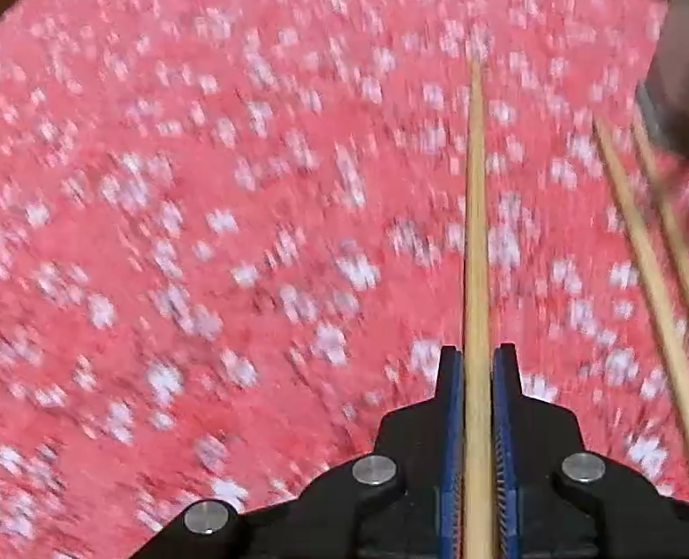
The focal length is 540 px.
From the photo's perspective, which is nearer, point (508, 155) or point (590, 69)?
point (508, 155)

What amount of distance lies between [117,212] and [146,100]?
7.6cm

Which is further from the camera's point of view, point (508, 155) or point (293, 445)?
point (508, 155)

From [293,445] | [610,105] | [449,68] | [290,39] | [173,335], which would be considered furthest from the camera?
[290,39]

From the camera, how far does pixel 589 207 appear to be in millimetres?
192

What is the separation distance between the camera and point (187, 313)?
0.578 feet

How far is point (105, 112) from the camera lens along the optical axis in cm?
24.6

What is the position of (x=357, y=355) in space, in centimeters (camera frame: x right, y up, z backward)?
(0.3, -2.3, -16.4)

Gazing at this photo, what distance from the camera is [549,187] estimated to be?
0.20 metres

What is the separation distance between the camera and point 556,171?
0.20 m

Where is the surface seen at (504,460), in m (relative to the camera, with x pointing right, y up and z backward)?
(0.023, -0.028, -0.078)

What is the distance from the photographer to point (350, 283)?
17.9cm

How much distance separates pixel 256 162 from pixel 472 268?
0.11 meters

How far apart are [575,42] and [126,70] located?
0.25 metres

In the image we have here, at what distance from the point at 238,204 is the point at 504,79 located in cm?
14.0

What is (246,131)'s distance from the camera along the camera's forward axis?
22.8 centimetres

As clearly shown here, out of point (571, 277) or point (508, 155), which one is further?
point (508, 155)

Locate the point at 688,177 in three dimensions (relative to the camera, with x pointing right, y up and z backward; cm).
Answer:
(14.6, 4.2, -19.7)

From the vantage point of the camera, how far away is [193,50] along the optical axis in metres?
0.27

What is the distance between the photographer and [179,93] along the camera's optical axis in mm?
250

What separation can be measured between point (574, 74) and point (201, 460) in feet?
0.79

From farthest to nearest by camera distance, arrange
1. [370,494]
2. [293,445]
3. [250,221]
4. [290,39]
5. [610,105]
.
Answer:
1. [290,39]
2. [610,105]
3. [250,221]
4. [293,445]
5. [370,494]

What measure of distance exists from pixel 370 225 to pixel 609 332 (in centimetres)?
9.0
